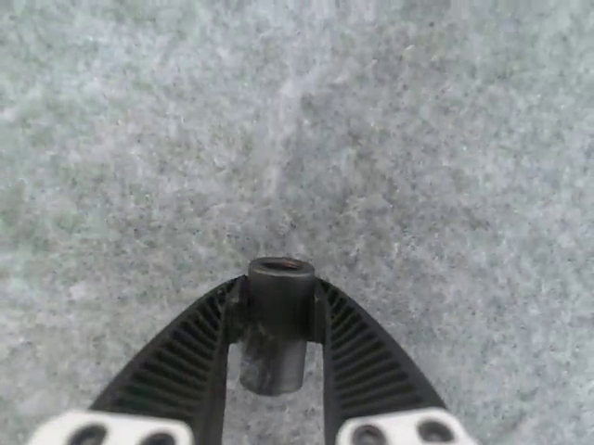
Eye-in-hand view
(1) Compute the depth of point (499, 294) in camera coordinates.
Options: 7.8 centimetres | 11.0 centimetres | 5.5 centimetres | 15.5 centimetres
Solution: 15.5 centimetres
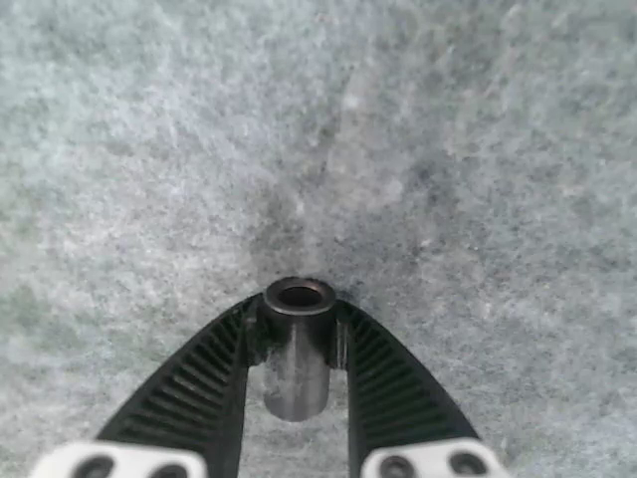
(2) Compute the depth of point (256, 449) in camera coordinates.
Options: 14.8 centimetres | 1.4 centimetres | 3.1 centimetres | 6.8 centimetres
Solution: 14.8 centimetres
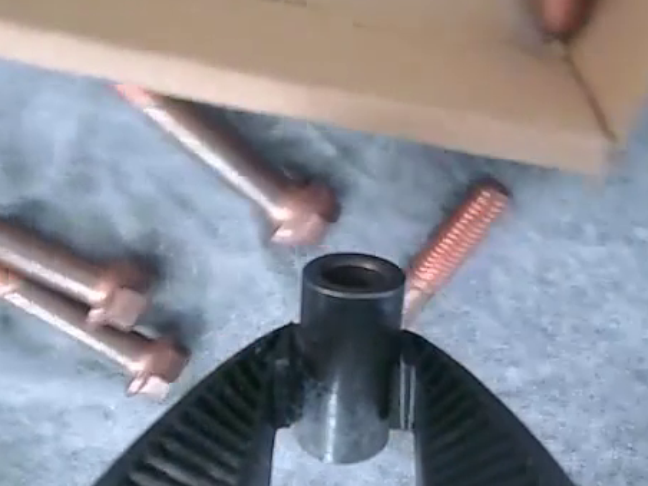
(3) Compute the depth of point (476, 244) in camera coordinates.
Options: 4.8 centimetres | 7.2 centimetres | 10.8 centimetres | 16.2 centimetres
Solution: 16.2 centimetres
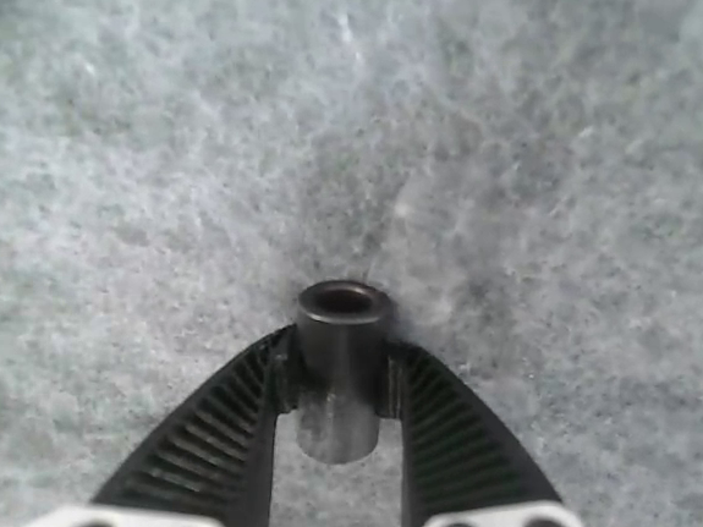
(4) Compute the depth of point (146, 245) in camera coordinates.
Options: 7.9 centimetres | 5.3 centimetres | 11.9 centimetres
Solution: 11.9 centimetres
